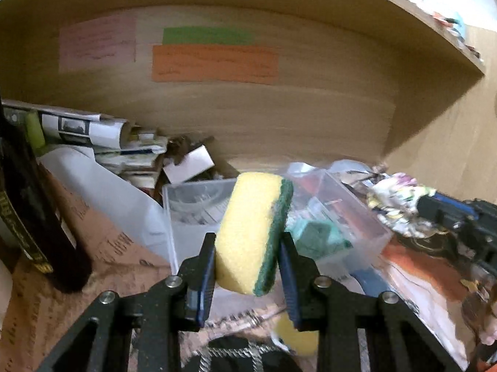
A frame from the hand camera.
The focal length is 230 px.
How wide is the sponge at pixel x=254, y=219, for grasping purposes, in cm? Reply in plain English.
From the image, the width of the sponge at pixel x=254, y=219 is estimated at 2.9 cm.
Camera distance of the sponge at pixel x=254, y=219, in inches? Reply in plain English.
The sponge at pixel x=254, y=219 lies at roughly 4.2 in from the camera.
